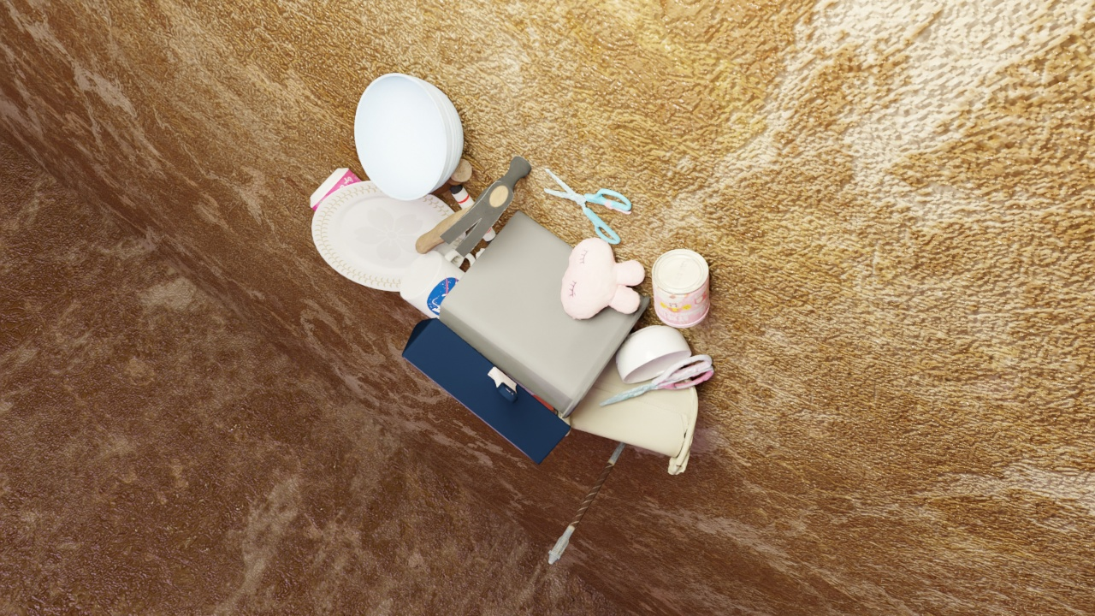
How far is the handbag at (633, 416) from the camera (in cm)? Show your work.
Edge pixels: (675, 329), (622, 443)
Physical span ≈ 19.2 cm
Apparent span = √((675 − 622)² + (443 − 329)²) = 126 px
Focal length ≈ 780 px
Distance = focal length × physical span / apparent span = 780 × 19.2 / 126 = 118.9 cm
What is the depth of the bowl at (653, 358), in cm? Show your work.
Edge pixels: (617, 369), (683, 336)
Physical span ≈ 10.3 cm
Apparent span = √((683 − 617)² + (369 − 336)²) = 74 px
Distance = focal length × physical span / apparent span = 780 × 10.3 / 74 = 108.6 cm
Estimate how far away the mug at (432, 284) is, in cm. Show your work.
Edge pixels: (445, 256), (411, 305)
Physical span ≈ 9.5 cm
Apparent span = √((445 − 411)² + (305 − 256)²) = 60 px
Distance = focal length × physical span / apparent span = 780 × 9.5 / 60 = 123.5 cm
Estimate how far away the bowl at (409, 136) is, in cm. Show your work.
Edge pixels: (406, 74), (406, 200)
Physical span ≈ 15.6 cm
Apparent span = 200 − 74 = 126 px
Distance = focal length × physical span / apparent span = 780 × 15.6 / 126 = 96.6 cm
